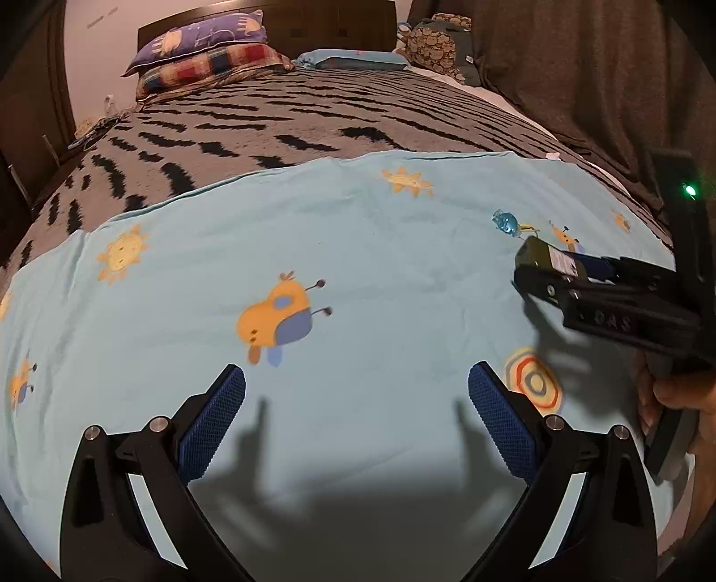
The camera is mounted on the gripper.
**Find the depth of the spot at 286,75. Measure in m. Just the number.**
0.804

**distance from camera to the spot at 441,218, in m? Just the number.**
0.225

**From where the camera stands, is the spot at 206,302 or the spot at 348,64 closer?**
spot at 206,302

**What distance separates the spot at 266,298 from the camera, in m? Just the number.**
0.170

